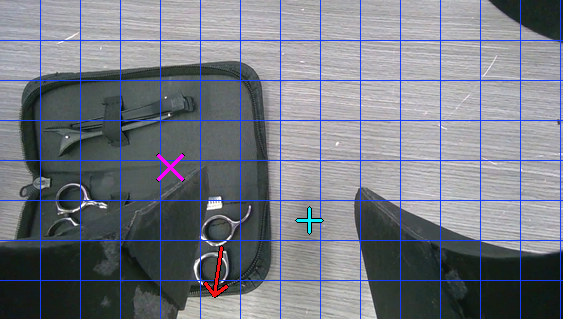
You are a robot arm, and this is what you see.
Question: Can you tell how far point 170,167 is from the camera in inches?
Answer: approximately 10.1 inches

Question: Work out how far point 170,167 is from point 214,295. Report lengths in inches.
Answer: approximately 4.5 inches

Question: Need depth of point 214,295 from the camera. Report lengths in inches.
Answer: approximately 8.8 inches

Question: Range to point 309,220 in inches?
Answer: approximately 9.5 inches

